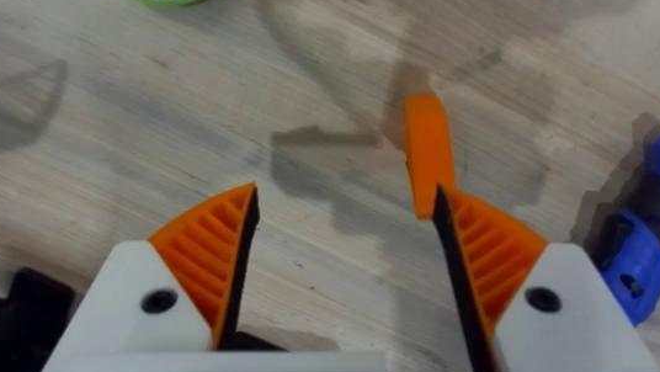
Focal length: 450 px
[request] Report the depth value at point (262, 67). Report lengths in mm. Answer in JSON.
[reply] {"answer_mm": 281}
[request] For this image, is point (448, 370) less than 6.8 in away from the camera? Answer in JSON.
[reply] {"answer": false}
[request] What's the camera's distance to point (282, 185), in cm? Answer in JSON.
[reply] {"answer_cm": 31.2}
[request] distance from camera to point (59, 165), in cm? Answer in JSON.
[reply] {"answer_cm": 31.7}
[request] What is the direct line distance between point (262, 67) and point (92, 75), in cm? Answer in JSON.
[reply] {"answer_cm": 11.0}
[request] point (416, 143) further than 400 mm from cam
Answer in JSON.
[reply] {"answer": false}
